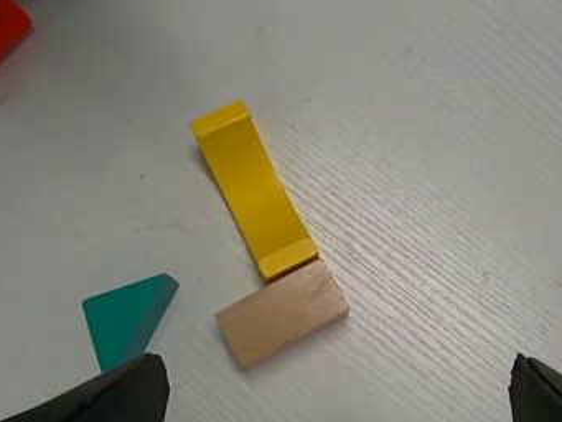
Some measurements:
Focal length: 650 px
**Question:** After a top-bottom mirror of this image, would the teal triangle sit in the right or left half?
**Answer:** left

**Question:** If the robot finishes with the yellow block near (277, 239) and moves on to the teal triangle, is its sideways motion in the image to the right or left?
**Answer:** left

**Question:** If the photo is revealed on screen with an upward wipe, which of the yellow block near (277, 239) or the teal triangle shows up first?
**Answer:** the teal triangle

